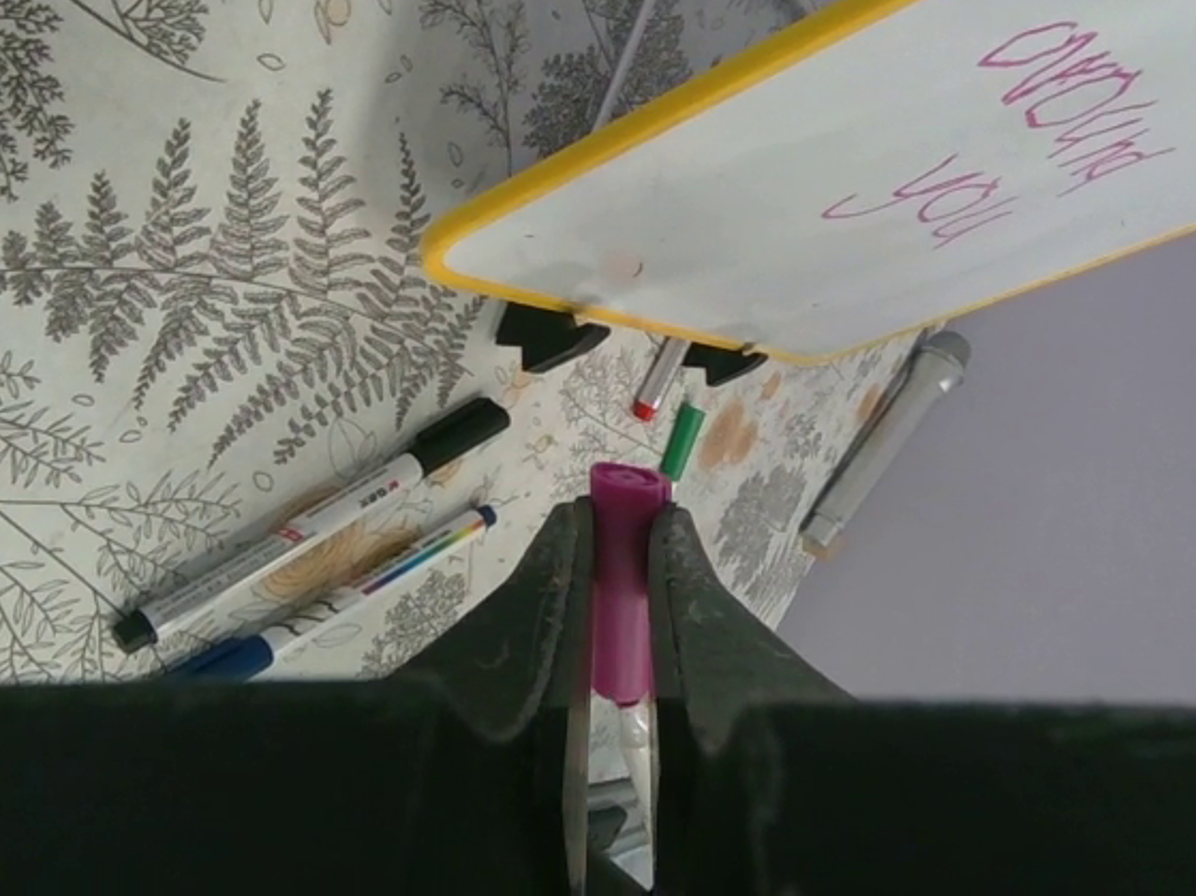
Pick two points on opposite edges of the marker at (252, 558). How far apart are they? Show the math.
True size: about 13.7 cm
Endpoints: (118, 641), (501, 406)
Apparent size = sqrt((501 - 118)^2 + (641 - 406)^2) = 449 px
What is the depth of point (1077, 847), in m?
0.030
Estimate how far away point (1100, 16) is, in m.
0.205
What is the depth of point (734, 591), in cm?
70.0
